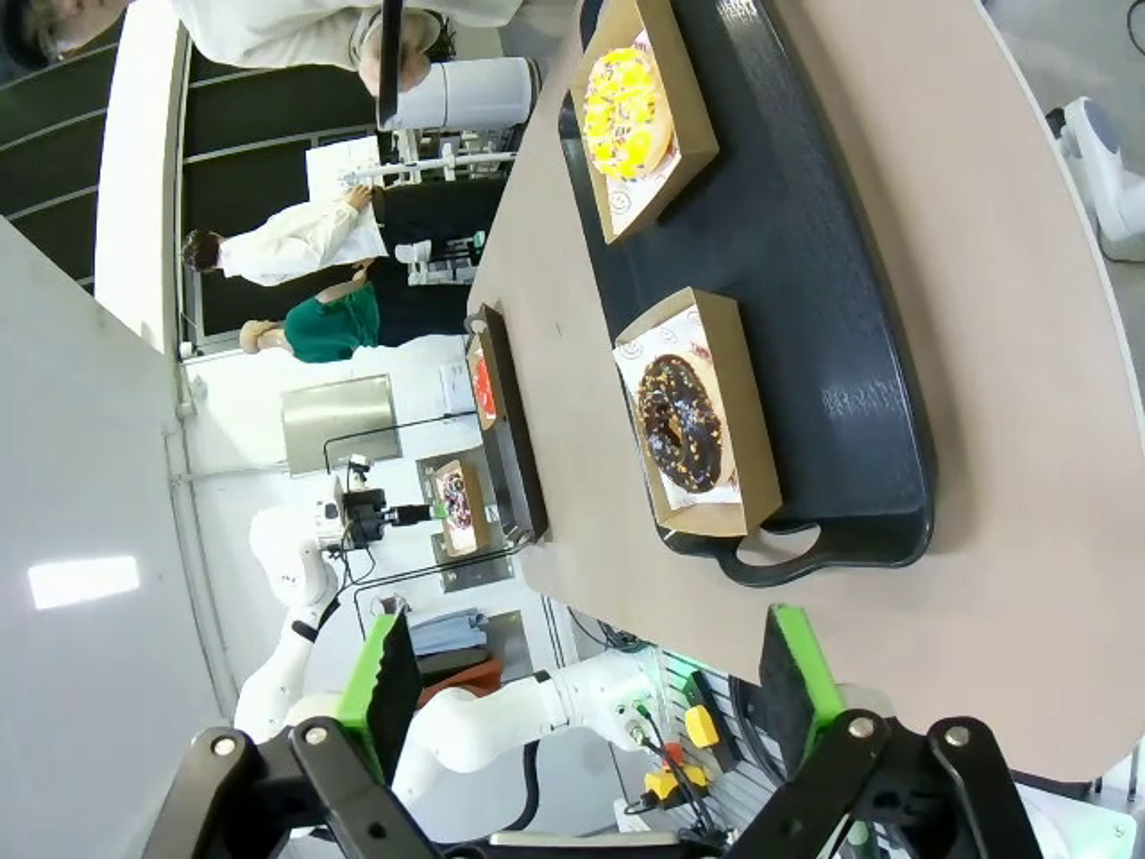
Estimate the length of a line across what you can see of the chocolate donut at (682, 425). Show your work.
Real size ~ 9.2 cm
Opposite edges: (656, 358), (705, 491)
Size in the image = sqrt((705 - 656)**2 + (491 - 358)**2) = 142 px
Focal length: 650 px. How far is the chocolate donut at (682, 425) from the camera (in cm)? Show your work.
Distance = focal length * real size / size in the image = 650 * 9.2 / 142 = 42.1 cm
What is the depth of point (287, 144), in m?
3.847
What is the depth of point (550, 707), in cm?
103.8
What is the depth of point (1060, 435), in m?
0.191
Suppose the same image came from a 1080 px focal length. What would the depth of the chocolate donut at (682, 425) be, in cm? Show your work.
Distance = focal length * real size / size in the image = 1080 * 9.2 / 142 = 70.0 cm
